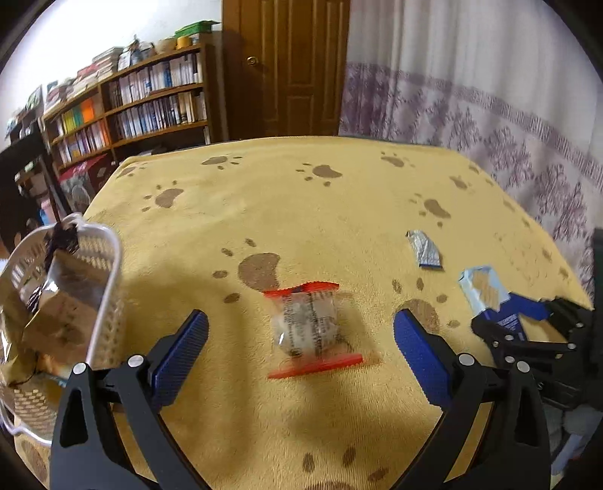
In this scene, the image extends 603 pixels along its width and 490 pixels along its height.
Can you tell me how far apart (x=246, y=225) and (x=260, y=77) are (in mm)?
1490

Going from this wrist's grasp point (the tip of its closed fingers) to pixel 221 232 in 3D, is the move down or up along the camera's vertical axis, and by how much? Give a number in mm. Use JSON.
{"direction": "up", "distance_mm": 49}

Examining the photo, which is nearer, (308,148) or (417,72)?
(308,148)

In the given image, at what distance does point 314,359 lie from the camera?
5.08 inches

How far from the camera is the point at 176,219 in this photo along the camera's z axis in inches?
9.19

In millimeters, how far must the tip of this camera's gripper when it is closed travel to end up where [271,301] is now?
52

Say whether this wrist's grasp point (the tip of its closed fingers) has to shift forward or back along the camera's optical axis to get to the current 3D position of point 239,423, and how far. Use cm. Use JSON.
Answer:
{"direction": "back", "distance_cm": 2.0}

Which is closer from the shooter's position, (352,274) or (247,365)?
(247,365)

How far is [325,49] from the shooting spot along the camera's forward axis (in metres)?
1.104

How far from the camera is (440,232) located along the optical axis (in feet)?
0.798

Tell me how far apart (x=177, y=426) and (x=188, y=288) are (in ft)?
0.371

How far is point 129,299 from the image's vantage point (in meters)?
0.160

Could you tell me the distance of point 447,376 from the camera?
5.7 cm

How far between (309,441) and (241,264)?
152 millimetres

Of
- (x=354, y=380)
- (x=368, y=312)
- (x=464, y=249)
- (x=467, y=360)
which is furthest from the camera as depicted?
(x=464, y=249)

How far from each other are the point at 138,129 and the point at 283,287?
5.615ft

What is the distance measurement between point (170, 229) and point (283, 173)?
0.563ft

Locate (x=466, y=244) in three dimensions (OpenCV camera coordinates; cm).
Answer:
(20.5, -0.3, 23.2)

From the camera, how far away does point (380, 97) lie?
1002mm

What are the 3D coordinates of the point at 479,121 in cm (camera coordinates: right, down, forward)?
(51.0, -35.5, 43.2)

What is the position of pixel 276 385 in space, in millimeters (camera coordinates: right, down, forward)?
(-15, 90, 132)

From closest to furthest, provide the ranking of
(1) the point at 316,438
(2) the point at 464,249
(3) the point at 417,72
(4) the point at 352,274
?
(1) the point at 316,438 < (4) the point at 352,274 < (2) the point at 464,249 < (3) the point at 417,72

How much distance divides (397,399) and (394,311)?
0.238ft

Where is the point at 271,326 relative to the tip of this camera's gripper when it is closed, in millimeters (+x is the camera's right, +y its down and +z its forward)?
(-20, 24, 32)

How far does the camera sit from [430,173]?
0.355 m

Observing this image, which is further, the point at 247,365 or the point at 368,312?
the point at 368,312

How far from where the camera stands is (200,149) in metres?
0.372
